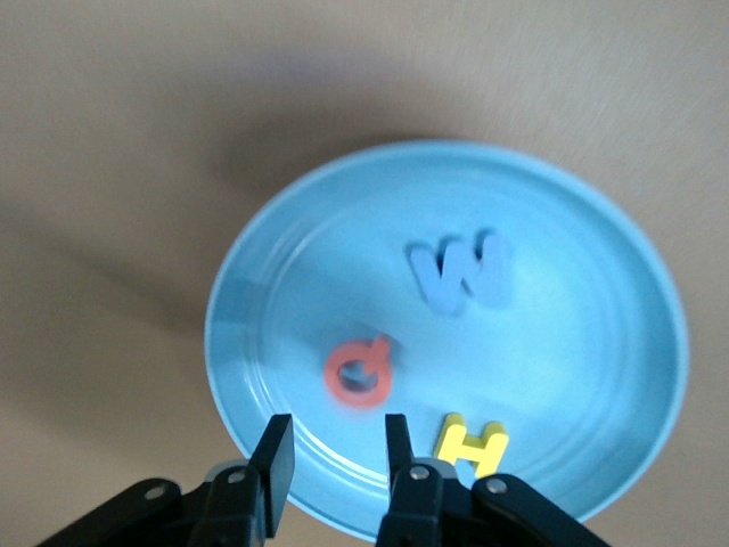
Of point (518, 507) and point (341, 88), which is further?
point (341, 88)

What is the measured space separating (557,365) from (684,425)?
7.0 cm

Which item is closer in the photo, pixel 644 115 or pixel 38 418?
pixel 644 115

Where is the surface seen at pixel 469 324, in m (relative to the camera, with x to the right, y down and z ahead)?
(0.044, 0.021, 0.189)

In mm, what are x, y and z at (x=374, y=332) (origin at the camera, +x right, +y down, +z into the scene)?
(3, 25, 197)

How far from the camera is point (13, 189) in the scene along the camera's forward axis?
0.205 m

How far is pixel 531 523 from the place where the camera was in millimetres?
94

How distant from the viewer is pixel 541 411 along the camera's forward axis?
0.197 m

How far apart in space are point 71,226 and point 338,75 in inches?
5.73

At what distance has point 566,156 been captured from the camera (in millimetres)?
167

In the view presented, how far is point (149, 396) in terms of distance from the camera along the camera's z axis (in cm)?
23.7

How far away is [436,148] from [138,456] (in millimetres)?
240

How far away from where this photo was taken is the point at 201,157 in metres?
0.187

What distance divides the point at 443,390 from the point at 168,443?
16.1 cm

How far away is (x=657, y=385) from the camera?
0.568 feet

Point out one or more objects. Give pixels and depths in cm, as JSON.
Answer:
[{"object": "blue plate", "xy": [637, 286], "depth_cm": 16.4}]

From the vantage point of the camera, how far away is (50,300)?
224mm

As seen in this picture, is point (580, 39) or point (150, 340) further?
point (150, 340)
